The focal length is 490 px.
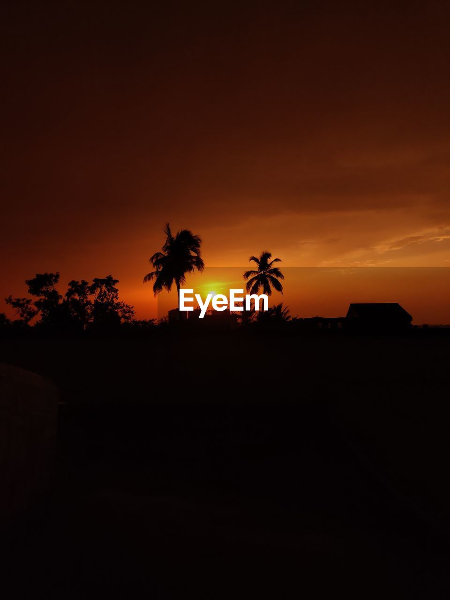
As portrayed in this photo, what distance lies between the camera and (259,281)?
47031 mm

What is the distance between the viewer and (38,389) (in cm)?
381

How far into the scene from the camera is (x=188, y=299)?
37594 mm

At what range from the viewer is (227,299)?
36.7 m

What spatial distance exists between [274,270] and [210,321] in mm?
14528

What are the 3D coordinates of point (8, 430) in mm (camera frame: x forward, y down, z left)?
(3389, 895, 1484)

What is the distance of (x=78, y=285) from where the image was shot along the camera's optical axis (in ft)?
138

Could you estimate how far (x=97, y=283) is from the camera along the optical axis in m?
42.4

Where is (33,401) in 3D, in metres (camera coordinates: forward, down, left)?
(3.71, 0.76, 1.44)

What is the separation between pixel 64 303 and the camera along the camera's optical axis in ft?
138

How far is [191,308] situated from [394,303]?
72.8 feet

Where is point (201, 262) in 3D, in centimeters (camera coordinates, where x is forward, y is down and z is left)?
(4175, -315, 196)

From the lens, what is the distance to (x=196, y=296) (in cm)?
3606

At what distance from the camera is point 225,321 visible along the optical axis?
35.2 m
